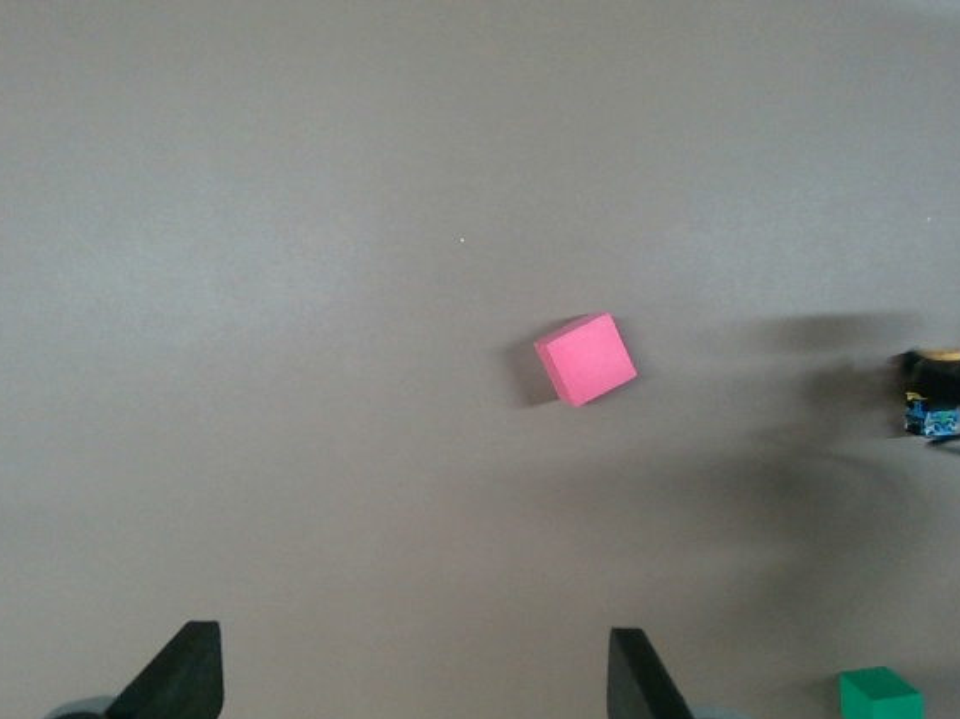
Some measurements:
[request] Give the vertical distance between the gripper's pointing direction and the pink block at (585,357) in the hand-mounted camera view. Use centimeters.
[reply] Up 7.6 cm.
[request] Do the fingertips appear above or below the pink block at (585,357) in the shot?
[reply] Below.
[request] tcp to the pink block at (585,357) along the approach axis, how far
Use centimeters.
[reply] Approx. 39.2 cm.
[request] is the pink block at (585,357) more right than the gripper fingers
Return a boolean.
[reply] True
